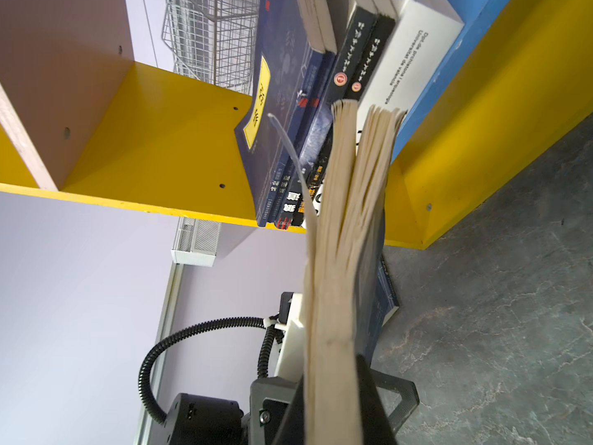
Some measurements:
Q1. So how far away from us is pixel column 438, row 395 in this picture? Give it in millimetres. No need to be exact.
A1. 317mm

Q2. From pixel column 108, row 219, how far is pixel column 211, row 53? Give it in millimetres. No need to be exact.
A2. 574mm

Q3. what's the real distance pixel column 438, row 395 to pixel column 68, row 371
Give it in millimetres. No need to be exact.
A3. 827mm

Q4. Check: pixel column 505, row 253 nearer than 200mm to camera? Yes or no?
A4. no

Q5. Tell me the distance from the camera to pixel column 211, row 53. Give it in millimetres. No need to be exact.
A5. 530mm

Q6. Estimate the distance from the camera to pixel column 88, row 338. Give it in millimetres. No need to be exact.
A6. 770mm

